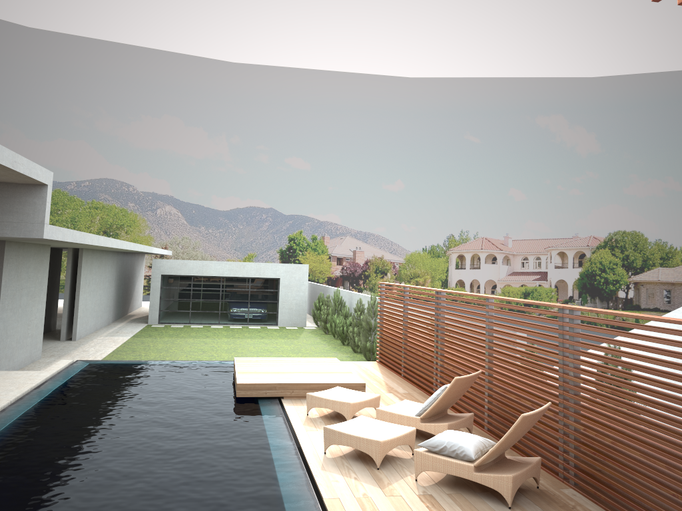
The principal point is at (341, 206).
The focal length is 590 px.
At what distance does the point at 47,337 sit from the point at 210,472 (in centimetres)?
1643

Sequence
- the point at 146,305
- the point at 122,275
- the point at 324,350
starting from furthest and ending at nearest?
the point at 146,305, the point at 122,275, the point at 324,350

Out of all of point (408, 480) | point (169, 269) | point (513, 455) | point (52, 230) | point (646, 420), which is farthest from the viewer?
point (169, 269)

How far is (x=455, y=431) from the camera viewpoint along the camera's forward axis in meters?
5.90

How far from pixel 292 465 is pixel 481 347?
9.95 feet

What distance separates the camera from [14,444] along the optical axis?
21.1ft

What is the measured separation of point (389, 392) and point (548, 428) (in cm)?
393

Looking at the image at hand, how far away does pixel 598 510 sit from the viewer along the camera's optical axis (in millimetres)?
5167

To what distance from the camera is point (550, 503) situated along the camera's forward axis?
5.30 meters

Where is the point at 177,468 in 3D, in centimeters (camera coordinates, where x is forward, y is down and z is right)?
(589, 262, -164)

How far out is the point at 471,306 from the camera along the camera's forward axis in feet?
26.8

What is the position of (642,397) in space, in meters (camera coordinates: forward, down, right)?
(4.92, 1.60, 2.52)

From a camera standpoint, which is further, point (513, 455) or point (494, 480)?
point (513, 455)

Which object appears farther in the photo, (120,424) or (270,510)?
(120,424)

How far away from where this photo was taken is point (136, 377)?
406 inches

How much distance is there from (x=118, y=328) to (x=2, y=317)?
11.0 metres

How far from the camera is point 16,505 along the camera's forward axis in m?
4.88

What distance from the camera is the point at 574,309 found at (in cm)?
579

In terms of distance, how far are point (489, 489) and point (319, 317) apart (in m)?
19.8

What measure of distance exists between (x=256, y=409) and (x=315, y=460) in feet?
7.57

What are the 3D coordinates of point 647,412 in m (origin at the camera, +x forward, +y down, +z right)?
(4.75, 1.67, 2.47)

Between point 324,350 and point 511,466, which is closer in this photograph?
point 511,466

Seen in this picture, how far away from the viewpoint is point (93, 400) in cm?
851
